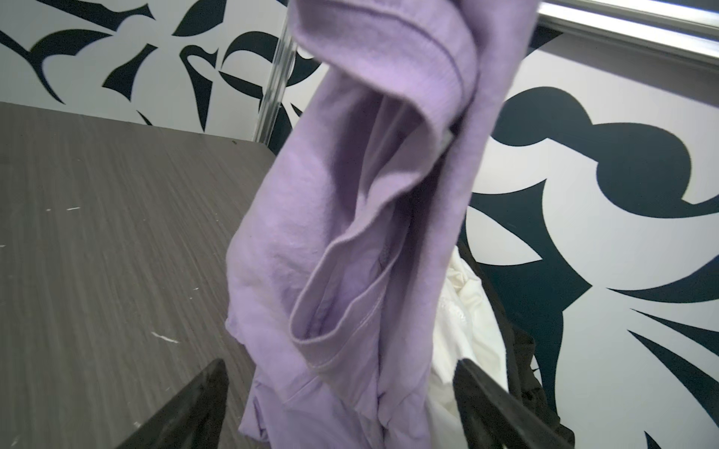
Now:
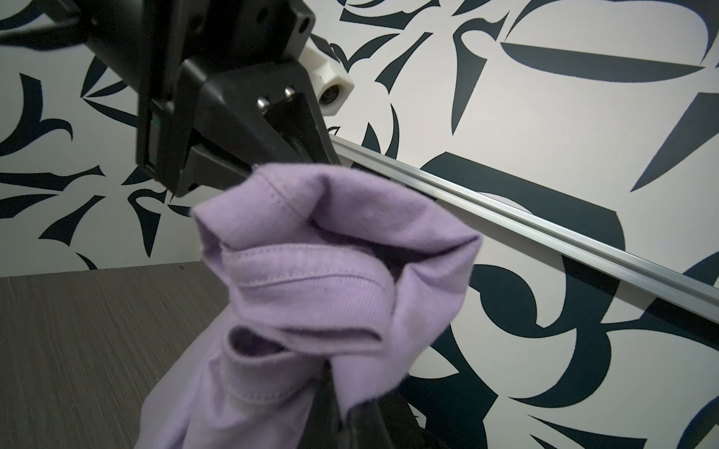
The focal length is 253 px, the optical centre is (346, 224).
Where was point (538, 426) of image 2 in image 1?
[643, 322]
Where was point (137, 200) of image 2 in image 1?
[189, 59]
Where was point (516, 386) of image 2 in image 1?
[623, 276]
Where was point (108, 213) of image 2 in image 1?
[162, 70]
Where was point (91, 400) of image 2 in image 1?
[159, 221]
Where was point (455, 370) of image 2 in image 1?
[537, 257]
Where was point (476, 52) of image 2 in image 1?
out of view
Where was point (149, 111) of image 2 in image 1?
moved
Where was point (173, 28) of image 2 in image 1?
moved
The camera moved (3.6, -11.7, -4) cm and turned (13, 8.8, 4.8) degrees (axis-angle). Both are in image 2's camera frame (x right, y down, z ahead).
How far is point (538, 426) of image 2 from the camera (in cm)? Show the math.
Match in image 1: (643, 322)
Lens distortion: small, but non-square pixels can throw off triangulation
Depth ~ 34.5 cm
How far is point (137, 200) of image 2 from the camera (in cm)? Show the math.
Match in image 1: (189, 59)
Lens distortion: small, but non-square pixels can throw off triangulation
Depth ~ 54.4 cm
